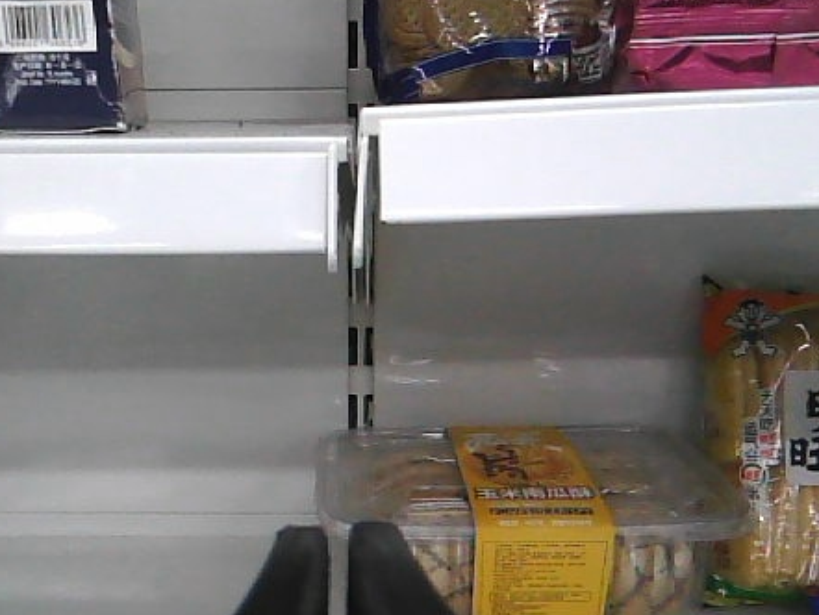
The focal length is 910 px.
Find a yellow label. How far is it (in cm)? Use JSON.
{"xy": [541, 514], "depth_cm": 49.2}
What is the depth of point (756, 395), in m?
0.566
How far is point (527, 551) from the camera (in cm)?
48.9
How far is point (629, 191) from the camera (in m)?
0.242
